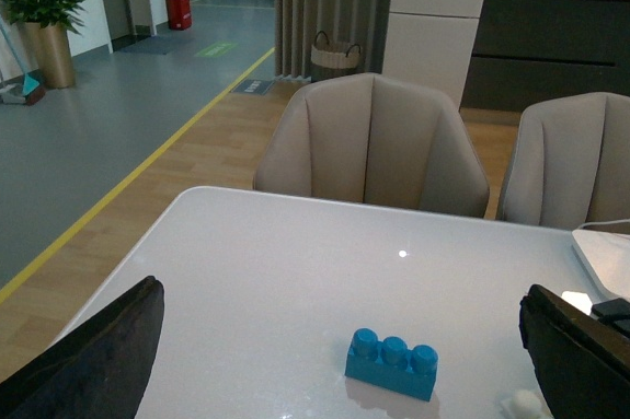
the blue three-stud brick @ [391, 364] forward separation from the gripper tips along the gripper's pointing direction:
0.230 m
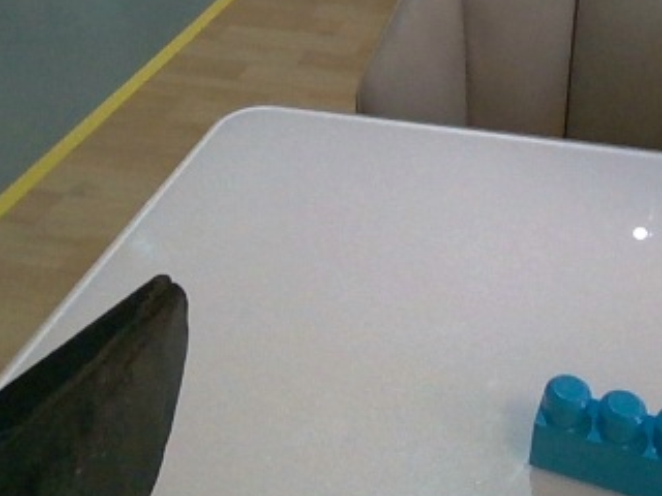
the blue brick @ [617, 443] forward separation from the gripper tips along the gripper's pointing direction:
0.230 m
